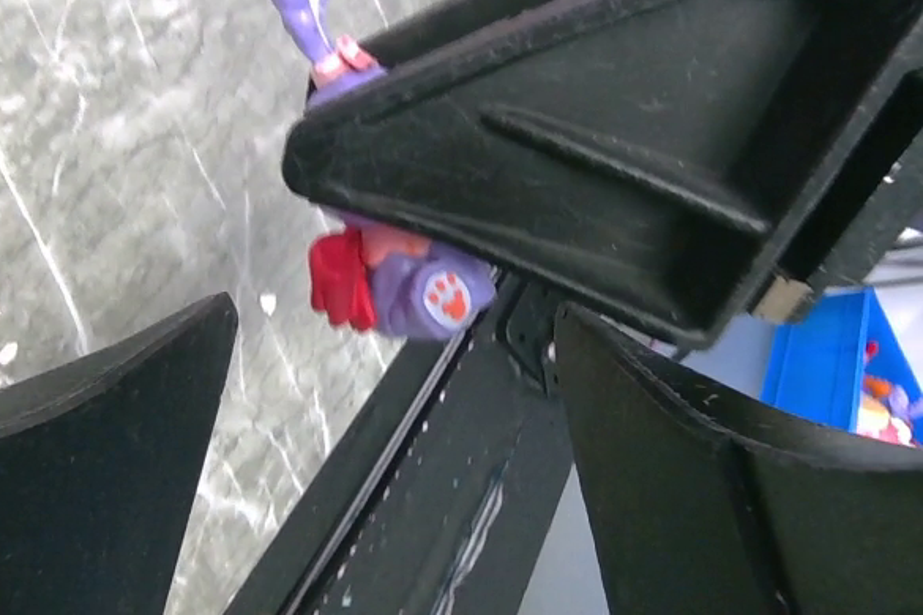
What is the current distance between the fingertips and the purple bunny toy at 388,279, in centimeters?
about 3.3 centimeters
